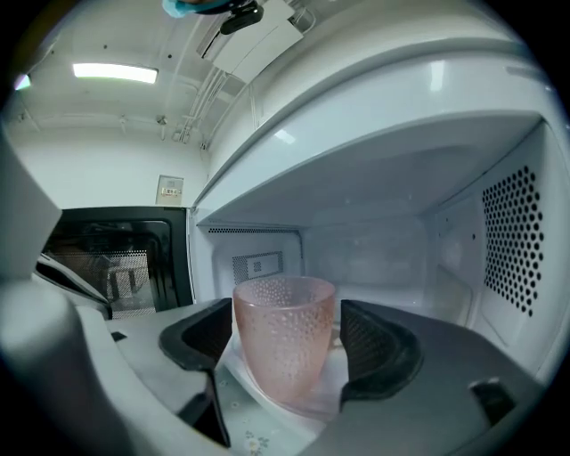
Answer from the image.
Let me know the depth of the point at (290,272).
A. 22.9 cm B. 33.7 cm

B.

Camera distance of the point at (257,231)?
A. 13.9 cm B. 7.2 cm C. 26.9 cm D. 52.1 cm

C.

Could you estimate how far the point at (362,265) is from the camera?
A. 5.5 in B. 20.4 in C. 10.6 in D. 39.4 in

C.

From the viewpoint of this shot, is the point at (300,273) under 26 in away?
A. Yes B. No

A.

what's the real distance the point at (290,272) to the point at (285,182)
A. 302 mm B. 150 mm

A.

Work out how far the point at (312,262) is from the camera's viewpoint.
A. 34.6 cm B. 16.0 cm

A.

